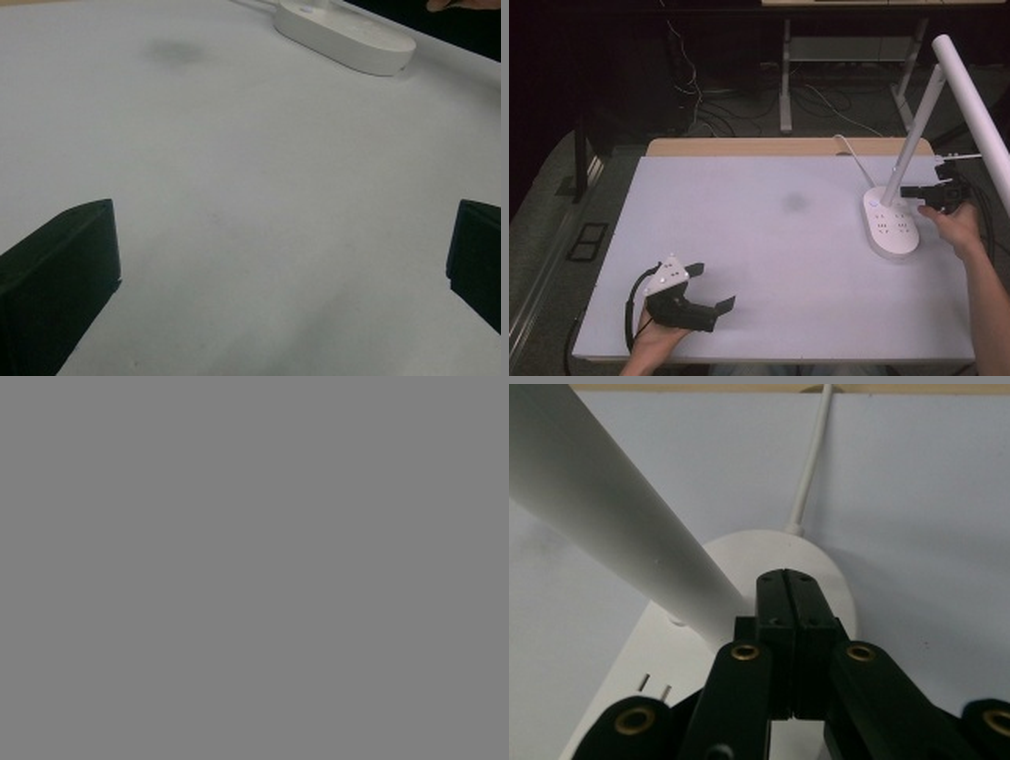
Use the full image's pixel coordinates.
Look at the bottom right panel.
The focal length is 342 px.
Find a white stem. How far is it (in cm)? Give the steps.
Position in the image: (589, 502)
Edge pixels: (559, 530), (619, 448)
Span in the image = sqrt((619 - 559)**2 + (530 - 448)**2) = 102 px
Physical span ~ 2.1 cm
Distance = focal length * physical span / span in the image = 342 * 2.1 / 102 = 7.0 cm
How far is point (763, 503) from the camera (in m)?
0.210
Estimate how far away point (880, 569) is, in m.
0.166
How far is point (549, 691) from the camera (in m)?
0.199
